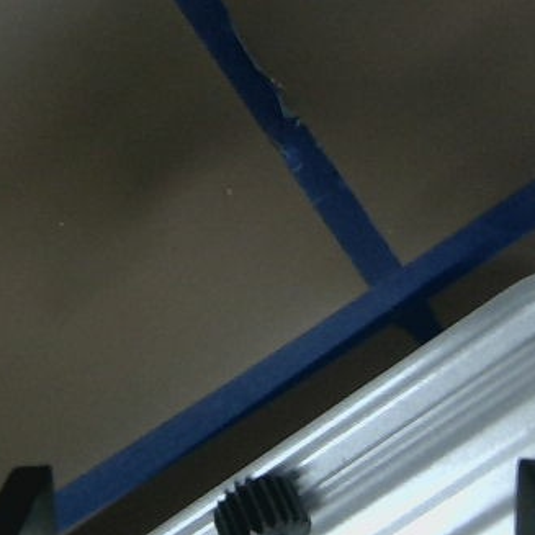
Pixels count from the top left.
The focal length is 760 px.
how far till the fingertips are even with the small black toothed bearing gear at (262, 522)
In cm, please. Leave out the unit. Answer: 1.9
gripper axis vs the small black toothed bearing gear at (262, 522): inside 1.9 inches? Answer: yes
